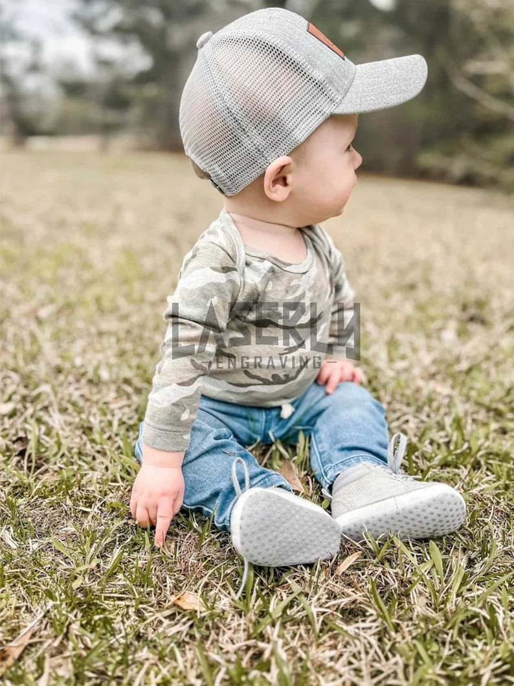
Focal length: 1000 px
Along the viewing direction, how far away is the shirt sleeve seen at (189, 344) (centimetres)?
90.2 cm, roughly.

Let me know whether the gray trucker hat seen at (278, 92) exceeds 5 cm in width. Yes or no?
Yes

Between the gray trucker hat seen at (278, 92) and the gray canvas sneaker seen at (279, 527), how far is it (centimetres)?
Best guess: 37.8 cm.

